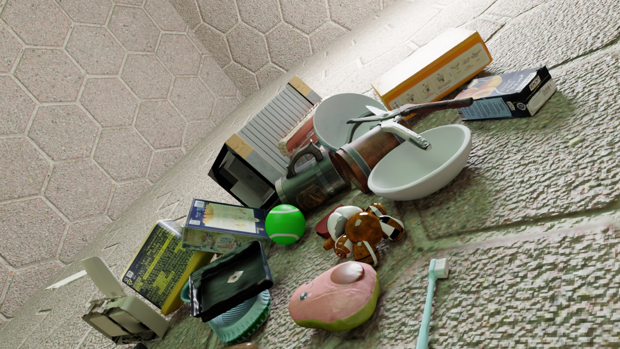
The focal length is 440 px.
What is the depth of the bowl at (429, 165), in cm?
59.8
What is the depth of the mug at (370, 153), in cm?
71.5
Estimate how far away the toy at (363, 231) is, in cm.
56.9
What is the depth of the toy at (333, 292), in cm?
48.0
